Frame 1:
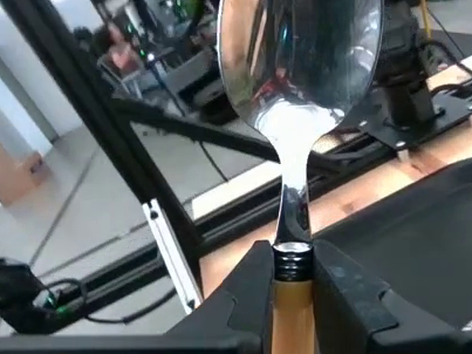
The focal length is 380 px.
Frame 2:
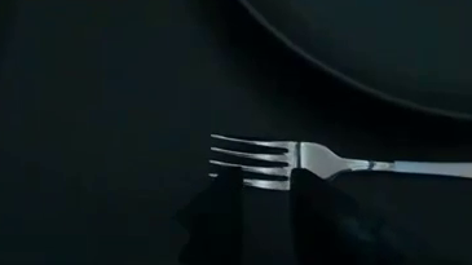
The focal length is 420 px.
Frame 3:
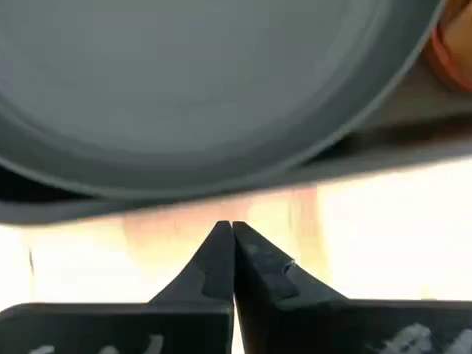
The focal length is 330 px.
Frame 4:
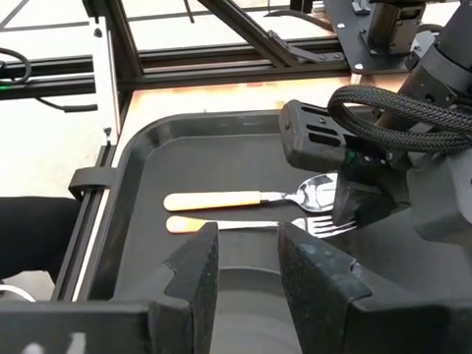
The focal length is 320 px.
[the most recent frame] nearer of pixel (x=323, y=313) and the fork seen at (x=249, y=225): Pixel (x=323, y=313)
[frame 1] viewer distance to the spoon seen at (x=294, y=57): 0.103 m
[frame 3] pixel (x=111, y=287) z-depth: 0.147 m
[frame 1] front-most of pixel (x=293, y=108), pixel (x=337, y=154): Pixel (x=293, y=108)
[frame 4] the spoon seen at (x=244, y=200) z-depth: 0.315 m
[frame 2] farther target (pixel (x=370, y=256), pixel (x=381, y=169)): Pixel (x=381, y=169)
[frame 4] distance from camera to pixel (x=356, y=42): 0.443 m
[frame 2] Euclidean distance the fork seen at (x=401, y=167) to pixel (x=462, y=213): 0.034 m
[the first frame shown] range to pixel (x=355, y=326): 0.066 m
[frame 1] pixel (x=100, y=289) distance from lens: 0.534 m
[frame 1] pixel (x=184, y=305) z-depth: 0.424 m
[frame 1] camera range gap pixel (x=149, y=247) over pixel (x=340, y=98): 0.451 m
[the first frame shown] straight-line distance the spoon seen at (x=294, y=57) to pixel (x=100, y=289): 0.514 m
